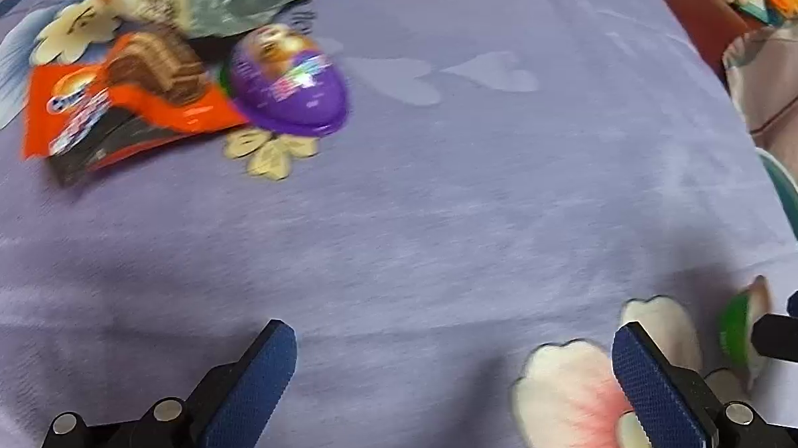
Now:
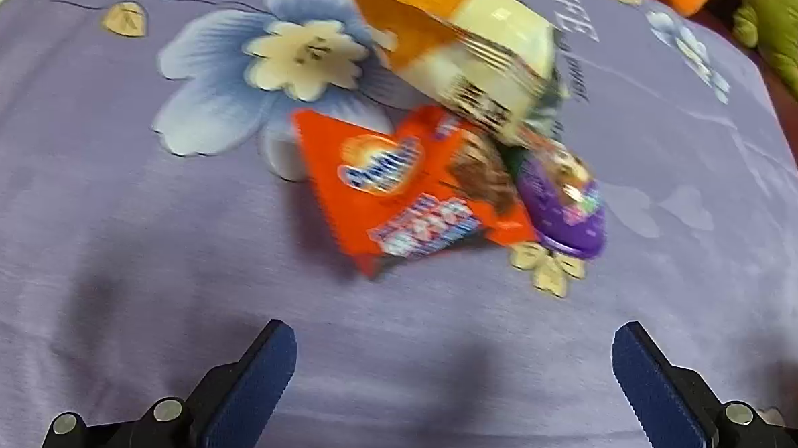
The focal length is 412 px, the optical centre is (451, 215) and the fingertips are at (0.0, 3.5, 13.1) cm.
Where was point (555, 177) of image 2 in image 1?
[260, 56]
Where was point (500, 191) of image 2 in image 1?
[184, 81]
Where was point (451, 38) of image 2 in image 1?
out of view
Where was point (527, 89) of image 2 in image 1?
out of view
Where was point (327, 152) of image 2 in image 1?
[44, 92]
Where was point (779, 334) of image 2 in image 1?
[661, 204]
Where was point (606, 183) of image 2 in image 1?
[367, 58]
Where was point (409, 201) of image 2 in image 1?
[80, 107]
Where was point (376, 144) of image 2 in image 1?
[87, 74]
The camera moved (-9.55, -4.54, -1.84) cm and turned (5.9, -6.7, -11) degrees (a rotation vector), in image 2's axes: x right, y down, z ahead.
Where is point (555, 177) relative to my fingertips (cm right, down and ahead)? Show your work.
Match in image 1: (260, 56)
Lens distortion: too large to triangulate
Estimated depth ~ 18.1 cm
Right of the camera = (x - centre x) * depth / focal length = (555 - 451) * 18.1 / 412 = 4.6 cm
Down from the camera = (y - centre y) * depth / focal length = (177 - 215) * 18.1 / 412 = -1.7 cm
From the fingertips = (right, down, depth) - fingertips = (4.6, -1.7, 18.1) - (0.0, 3.5, 13.1) = (4.6, -5.2, 5.0) cm
Is that point where the fingertips would close? no
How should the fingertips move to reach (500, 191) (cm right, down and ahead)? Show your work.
Match in image 1: (184, 81)
Lens distortion: too large to triangulate
Estimated depth ~ 15.0 cm
Right of the camera = (x - centre x) * depth / focal length = (500 - 451) * 15.0 / 412 = 1.8 cm
Down from the camera = (y - centre y) * depth / focal length = (191 - 215) * 15.0 / 412 = -0.9 cm
From the fingertips = (right, down, depth) - fingertips = (1.8, -0.9, 15.0) - (0.0, 3.5, 13.1) = (1.8, -4.4, 1.9) cm
Is that point where the fingertips would close? no
